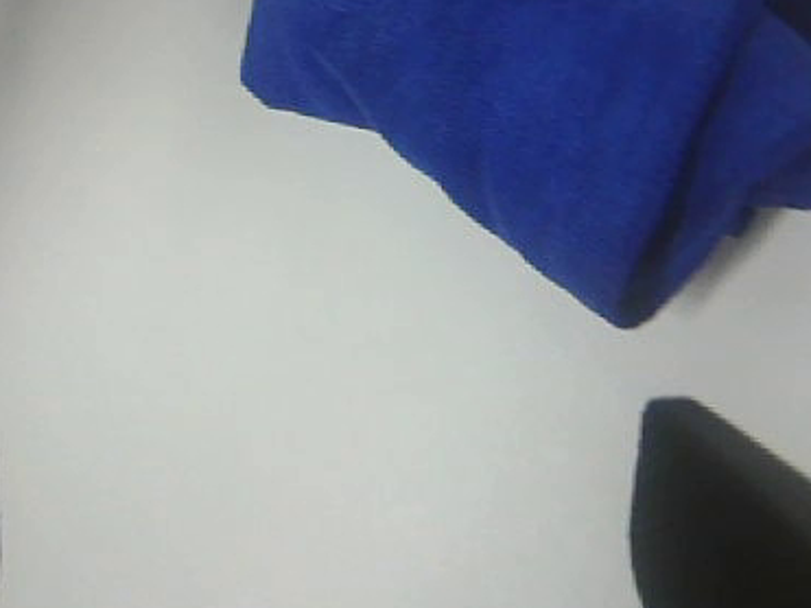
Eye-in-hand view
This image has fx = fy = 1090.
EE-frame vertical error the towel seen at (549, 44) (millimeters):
up 7
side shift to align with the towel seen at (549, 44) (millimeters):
right 68
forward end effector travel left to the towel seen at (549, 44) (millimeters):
184
